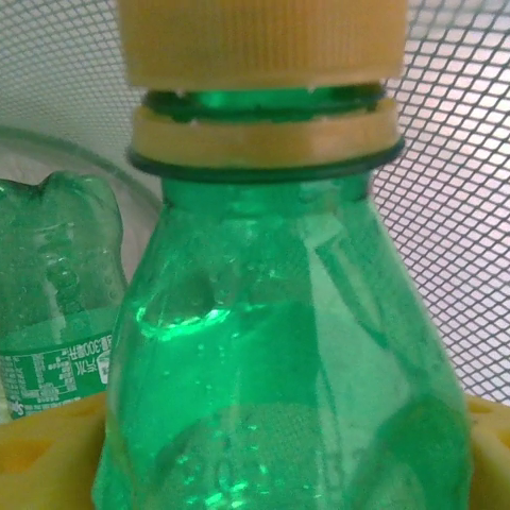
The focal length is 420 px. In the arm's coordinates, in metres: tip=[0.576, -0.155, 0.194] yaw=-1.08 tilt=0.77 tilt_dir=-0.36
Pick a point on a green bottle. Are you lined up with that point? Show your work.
Green bottle: at (279, 351)
Where the gripper would land if it went straight down: (117, 336)
Offset right in the image ≈ -0.016 m (measured in the arm's xy plane; from this camera angle, the point appears right of the landing spot)
Offset up in the image ≈ 0.019 m (measured in the arm's xy plane; from this camera angle, the point appears below the landing spot)
Image right, in the arm's axes = (cos(yaw), sin(yaw)) = (cos(-1.08), sin(-1.08)) = (0.471, -0.882)
Image up, in the arm's axes = (-sin(yaw), cos(yaw)) = (0.882, 0.471)
Move = offset right × image right + offset up × image up = -0.016 × (0.471, -0.882) + 0.019 × (0.882, 0.471) = (0.009, 0.023) m
Goal = tip + move = (0.576, -0.155) + (0.009, 0.023) = (0.585, -0.132) m
Distance to move = √(0.009² + 0.023²) = 0.025 m
Lined up (within 0.02 m)? 0.025 ≥ 0.02, so no
